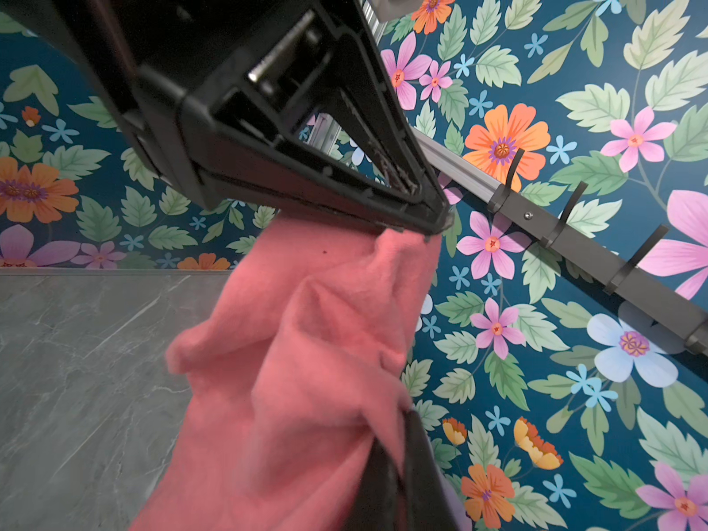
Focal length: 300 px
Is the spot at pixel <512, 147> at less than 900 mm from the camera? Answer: yes
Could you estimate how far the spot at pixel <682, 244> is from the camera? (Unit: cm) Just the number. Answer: 25.8
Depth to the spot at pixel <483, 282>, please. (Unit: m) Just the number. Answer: 0.406
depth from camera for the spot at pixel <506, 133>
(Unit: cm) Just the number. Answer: 38.2
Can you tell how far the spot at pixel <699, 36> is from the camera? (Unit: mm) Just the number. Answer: 245
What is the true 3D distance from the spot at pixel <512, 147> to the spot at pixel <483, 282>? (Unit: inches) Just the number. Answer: 7.0
